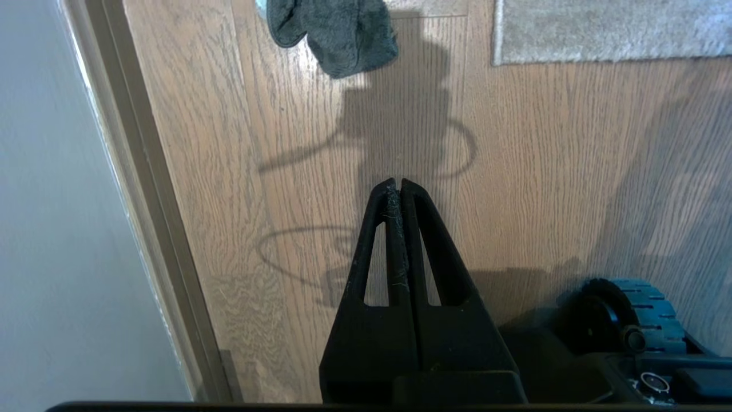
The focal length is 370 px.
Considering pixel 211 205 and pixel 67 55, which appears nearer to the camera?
pixel 67 55

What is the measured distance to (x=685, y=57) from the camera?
41.3 cm

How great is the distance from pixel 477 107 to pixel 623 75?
167 mm

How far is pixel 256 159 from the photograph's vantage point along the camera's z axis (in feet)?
1.54

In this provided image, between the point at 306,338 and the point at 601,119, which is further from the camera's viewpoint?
the point at 306,338

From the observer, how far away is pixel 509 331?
572 millimetres

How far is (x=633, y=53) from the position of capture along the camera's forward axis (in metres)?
0.40

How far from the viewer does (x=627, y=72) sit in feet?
1.38

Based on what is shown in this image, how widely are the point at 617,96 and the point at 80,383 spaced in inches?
25.38

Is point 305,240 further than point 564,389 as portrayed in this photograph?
Yes

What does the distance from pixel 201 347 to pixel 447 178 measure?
0.43 meters

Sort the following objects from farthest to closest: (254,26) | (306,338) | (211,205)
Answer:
(306,338)
(211,205)
(254,26)

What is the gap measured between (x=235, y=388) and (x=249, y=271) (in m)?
0.25

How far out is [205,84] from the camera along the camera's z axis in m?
0.43

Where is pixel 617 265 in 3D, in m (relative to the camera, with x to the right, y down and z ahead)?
(0.358, 0.075, 0.529)

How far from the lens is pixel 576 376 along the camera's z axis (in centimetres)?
36.6

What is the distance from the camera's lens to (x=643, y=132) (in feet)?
1.47

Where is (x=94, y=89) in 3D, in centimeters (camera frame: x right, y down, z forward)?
(-26.8, -12.1, 36.5)

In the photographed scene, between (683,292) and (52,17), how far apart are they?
82.5 centimetres

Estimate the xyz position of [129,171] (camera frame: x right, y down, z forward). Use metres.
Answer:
(-0.261, -0.045, 0.409)

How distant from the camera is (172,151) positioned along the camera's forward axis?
465 millimetres

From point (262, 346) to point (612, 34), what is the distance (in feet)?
2.05

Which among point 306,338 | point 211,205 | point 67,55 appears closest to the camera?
point 67,55
